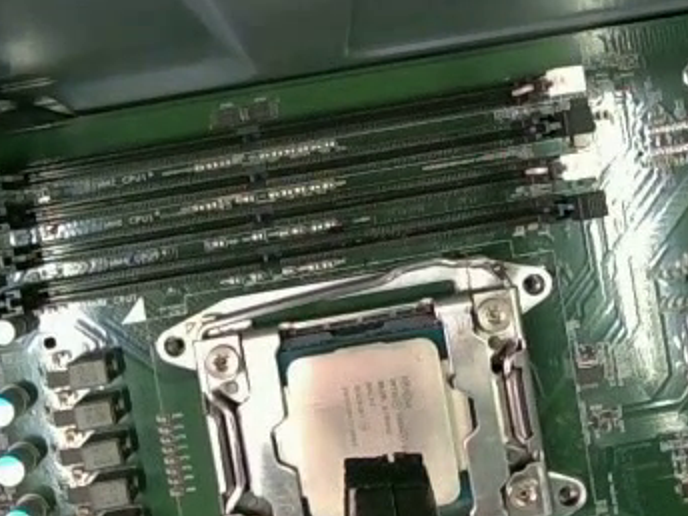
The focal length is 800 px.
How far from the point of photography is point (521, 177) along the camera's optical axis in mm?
202

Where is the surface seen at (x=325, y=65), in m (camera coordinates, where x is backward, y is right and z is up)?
(-0.191, -0.005, 0.047)

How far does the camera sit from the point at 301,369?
7.93 inches

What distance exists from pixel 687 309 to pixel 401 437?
8.2 centimetres

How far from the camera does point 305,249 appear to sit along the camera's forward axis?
20.5 centimetres

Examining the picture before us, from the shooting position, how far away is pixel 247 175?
0.663 ft

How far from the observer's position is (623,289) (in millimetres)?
209

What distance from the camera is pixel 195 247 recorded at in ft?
0.672

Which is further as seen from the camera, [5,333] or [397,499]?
[5,333]

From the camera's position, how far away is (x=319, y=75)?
0.648 feet

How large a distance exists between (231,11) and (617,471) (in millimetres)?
157

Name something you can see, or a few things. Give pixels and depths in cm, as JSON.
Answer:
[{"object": "cpu cover", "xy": [507, 379], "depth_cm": 20.5}]

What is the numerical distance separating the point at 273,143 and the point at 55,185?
0.057m

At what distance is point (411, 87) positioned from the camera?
0.201 meters

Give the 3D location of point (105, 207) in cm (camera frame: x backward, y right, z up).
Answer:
(-20.3, -6.1, 1.3)

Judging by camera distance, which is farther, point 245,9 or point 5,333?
point 5,333

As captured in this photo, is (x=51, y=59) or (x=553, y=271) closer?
(x=51, y=59)
